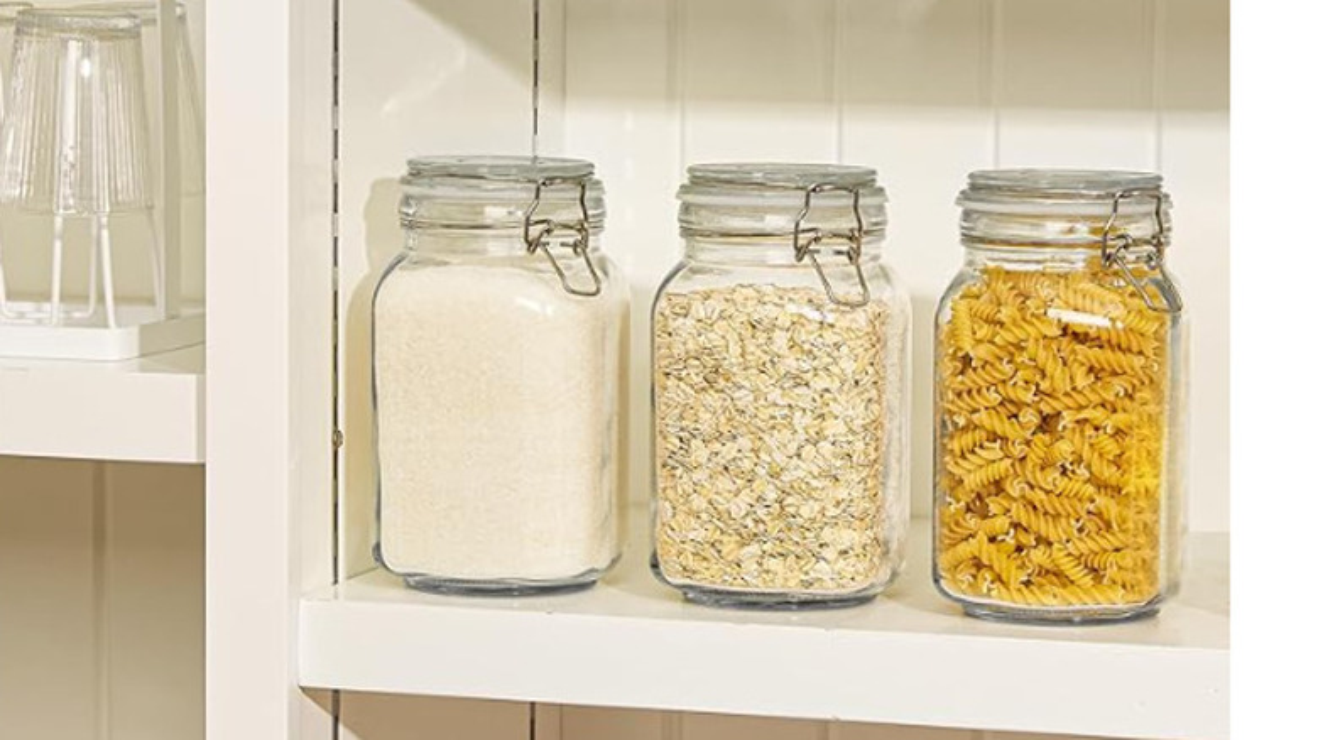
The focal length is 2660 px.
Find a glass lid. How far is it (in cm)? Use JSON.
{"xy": [499, 191], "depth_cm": 126.1}
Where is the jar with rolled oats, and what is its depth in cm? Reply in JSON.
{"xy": [781, 391], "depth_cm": 120.2}
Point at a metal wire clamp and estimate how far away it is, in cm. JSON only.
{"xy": [1149, 259], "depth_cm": 121.8}
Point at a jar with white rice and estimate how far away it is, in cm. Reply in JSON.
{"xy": [497, 380], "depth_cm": 123.0}
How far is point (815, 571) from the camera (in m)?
1.209
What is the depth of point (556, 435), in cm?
123.8
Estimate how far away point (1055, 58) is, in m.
1.454
